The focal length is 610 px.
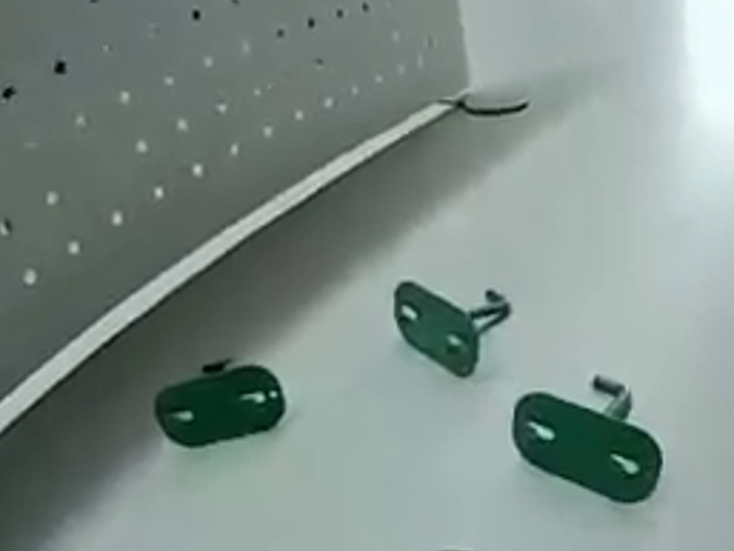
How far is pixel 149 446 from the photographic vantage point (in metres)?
0.204

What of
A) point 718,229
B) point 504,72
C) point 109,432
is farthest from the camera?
point 504,72

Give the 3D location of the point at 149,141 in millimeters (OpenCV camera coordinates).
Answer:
(-104, -68, 276)

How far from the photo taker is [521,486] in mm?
159

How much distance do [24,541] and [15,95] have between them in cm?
17.5

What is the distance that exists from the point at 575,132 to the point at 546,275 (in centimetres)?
18.7

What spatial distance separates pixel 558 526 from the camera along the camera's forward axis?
0.145m

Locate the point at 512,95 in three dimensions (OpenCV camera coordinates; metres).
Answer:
(0.118, -0.154, 0.482)

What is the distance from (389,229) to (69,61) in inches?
6.95

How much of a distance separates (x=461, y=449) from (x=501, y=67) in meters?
0.495

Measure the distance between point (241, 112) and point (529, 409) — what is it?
9.12 inches

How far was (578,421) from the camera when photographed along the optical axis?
0.492ft

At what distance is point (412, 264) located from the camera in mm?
274

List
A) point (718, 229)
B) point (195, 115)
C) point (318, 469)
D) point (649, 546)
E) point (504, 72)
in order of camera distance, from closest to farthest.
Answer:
1. point (649, 546)
2. point (318, 469)
3. point (718, 229)
4. point (195, 115)
5. point (504, 72)

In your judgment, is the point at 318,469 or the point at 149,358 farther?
the point at 149,358

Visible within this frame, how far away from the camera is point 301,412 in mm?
204

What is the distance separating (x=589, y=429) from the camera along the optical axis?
0.485 feet

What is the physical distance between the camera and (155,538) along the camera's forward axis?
0.167 metres

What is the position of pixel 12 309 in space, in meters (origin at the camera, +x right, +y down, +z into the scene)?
(-0.155, 0.008, 0.234)

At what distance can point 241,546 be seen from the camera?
0.522 ft

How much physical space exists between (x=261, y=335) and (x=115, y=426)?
0.232 ft

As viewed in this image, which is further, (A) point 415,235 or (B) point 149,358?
(A) point 415,235

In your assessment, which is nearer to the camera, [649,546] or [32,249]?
[649,546]
